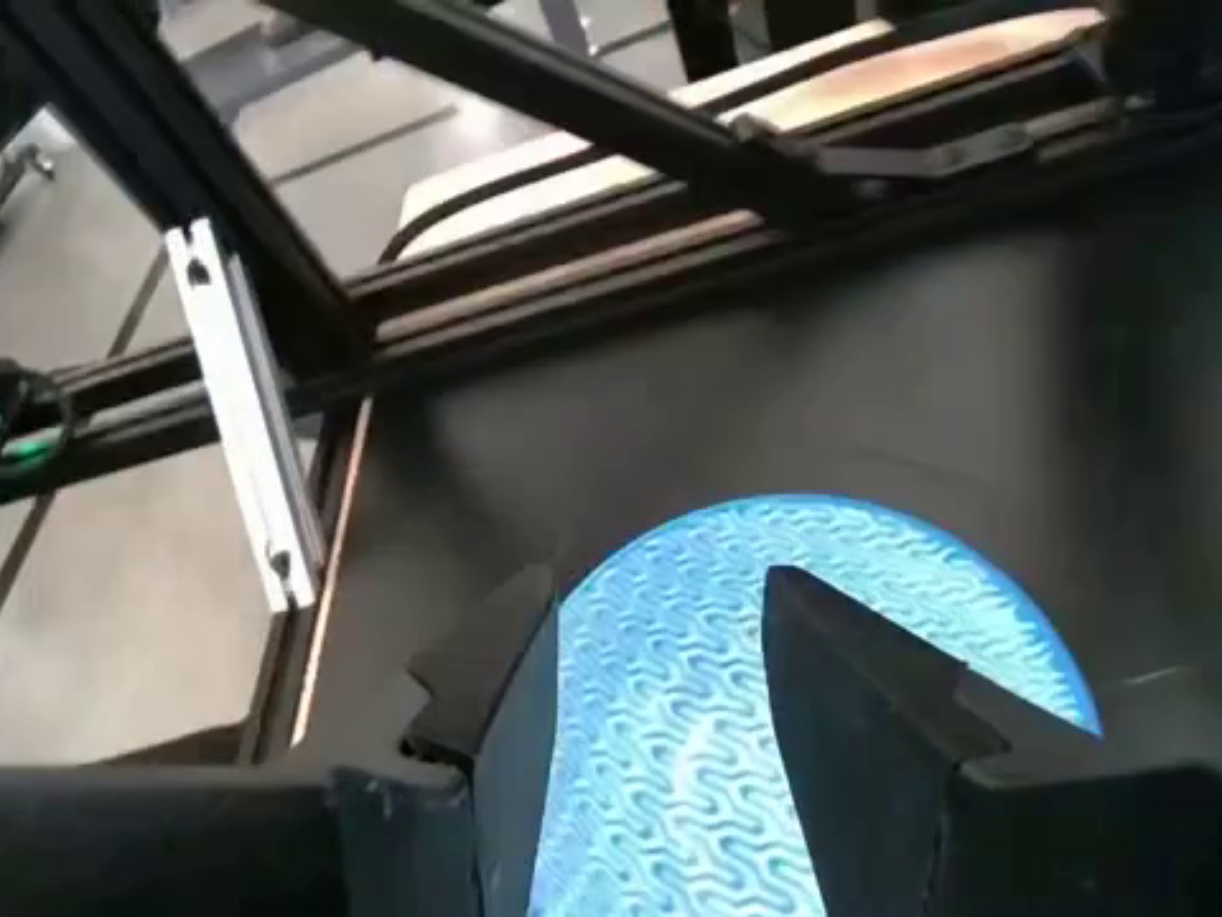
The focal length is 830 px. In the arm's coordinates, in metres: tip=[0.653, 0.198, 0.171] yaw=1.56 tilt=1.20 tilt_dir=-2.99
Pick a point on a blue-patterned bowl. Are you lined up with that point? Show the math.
Blue-patterned bowl: at (696, 663)
Spot straight below the gripper: below the picture
Offset right in the picture ≈ -0.017 m
Offset up in the picture ≈ 0.058 m
Picture right, in the arm's axes = (cos(yaw), sin(yaw)) = (cos(1.56), sin(1.56)) = (0.011, 1.000)
Picture up, in the arm's axes = (-sin(yaw), cos(yaw)) = (-1.000, 0.011)
Move = offset right * picture right + offset up * picture up = -0.017 * (0.011, 1.000) + 0.058 * (-1.000, 0.011) = (-0.058, -0.016) m
New position = tip + move = (0.653, 0.198) + (-0.058, -0.016) = (0.595, 0.182) m
Length of the move = sqrt((-0.058)^2 + (-0.016)^2) = 0.060 m
Lined up (within 0.02 m)? 0.060 >= 0.02, so no
